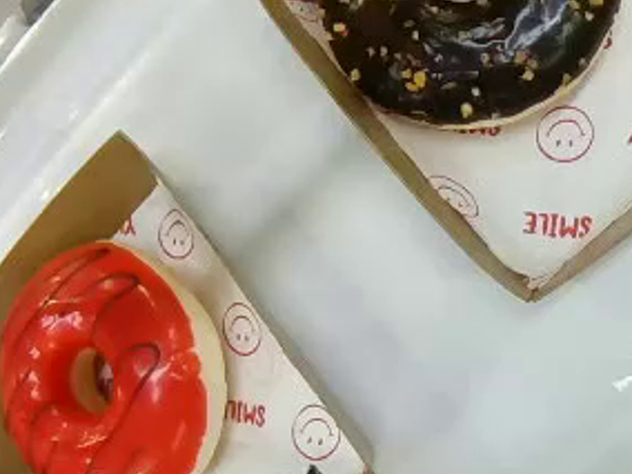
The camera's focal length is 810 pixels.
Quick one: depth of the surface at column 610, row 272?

Approximately 22.0 cm.

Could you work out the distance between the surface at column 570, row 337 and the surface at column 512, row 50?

Estimated: 8.4 cm.

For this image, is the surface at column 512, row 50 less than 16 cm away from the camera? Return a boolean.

False

